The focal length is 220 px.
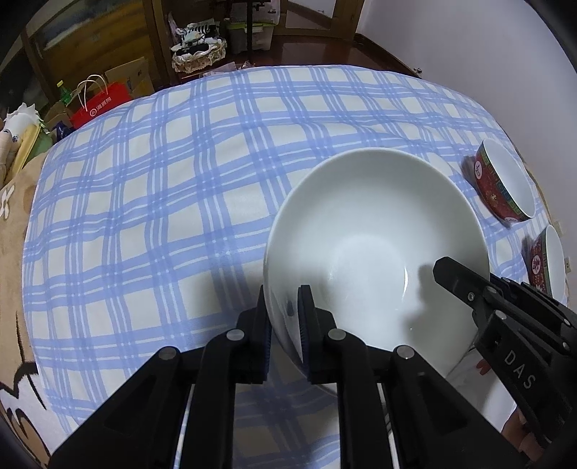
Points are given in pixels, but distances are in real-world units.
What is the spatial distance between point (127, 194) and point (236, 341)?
18.0 centimetres

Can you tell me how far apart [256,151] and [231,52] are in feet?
4.224

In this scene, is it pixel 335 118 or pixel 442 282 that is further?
pixel 335 118

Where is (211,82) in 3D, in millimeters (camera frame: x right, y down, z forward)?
(-90, -184, 209)

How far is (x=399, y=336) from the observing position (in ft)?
0.434

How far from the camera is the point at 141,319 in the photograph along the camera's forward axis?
0.129 metres

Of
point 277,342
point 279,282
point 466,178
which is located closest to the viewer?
point 279,282

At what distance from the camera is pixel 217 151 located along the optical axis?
7.11 inches

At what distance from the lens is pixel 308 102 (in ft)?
0.696

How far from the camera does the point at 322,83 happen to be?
22.5 centimetres

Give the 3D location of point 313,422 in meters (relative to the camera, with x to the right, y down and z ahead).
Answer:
(0.019, 0.127, 0.111)

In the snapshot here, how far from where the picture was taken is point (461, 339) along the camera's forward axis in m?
0.093

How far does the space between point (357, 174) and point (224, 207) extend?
9.8 cm

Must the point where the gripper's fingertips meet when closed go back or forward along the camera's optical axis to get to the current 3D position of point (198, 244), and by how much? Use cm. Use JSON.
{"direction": "forward", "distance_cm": 2.1}

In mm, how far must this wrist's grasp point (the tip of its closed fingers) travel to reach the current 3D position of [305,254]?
26

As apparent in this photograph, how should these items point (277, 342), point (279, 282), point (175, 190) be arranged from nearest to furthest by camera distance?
point (279, 282) → point (277, 342) → point (175, 190)

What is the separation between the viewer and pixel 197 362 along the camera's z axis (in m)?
0.066

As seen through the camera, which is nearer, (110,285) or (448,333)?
(448,333)

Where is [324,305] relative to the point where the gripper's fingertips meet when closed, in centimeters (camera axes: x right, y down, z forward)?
(2.5, 1.1, 0.8)

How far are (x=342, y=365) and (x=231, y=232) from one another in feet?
0.387

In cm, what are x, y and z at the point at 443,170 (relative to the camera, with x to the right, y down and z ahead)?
(16.7, -6.9, 18.5)

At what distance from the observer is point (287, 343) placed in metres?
0.088

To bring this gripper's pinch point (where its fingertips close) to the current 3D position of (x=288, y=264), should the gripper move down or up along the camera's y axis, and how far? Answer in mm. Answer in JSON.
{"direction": "up", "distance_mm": 20}

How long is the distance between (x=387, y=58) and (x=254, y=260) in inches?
75.08

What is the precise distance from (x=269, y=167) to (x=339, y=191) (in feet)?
0.227

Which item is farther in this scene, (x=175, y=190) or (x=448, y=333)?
(x=175, y=190)

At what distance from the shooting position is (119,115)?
19.3 centimetres
